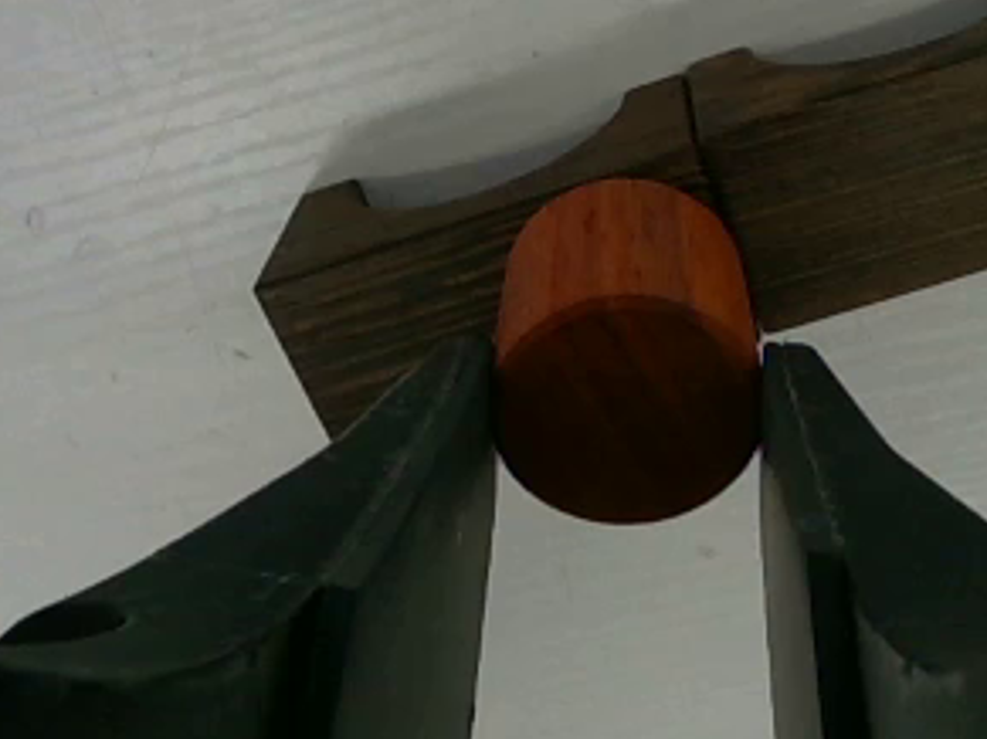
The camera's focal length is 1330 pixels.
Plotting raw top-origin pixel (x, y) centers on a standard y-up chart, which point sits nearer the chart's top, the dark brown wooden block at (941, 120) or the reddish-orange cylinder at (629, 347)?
the reddish-orange cylinder
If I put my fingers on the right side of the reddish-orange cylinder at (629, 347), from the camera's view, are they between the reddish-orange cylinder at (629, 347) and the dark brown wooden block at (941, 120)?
yes
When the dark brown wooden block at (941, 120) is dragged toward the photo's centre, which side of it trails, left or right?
right
